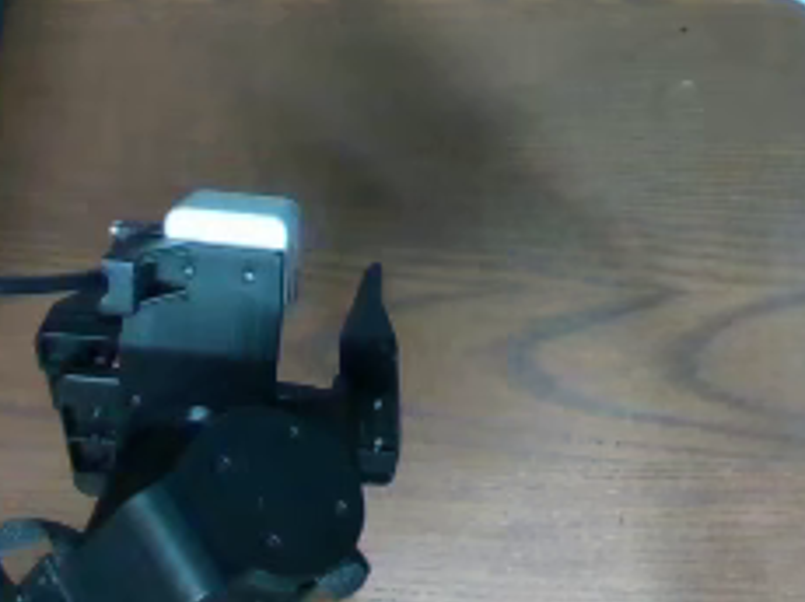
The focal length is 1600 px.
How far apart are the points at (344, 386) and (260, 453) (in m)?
0.101
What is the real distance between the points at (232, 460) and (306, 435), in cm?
2.8
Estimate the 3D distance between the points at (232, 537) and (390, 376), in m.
0.148
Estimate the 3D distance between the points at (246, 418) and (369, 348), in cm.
11.0
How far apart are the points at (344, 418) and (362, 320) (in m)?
0.047
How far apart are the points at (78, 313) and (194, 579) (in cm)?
17.7
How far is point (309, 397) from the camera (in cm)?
56.2
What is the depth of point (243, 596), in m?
0.450
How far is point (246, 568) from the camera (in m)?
0.440
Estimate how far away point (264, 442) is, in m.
0.471
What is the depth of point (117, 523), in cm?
43.8
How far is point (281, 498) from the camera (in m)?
0.462
